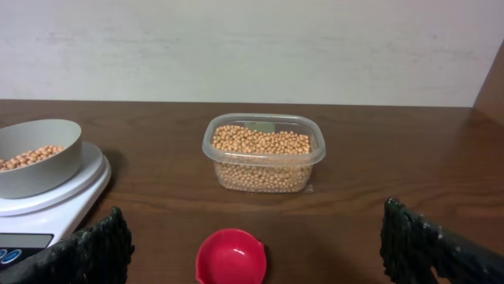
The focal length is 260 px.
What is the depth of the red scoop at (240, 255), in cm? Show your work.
Physical size: about 6.4 cm
Endpoints: (197, 255), (265, 255)
Size in the image = 265 - 197 = 68 px
Depth = focal length * physical size / size in the image = 260 * 6.4 / 68 = 24.5 cm
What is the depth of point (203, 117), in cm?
55.5
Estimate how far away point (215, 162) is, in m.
0.34
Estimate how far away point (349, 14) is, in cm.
53.1
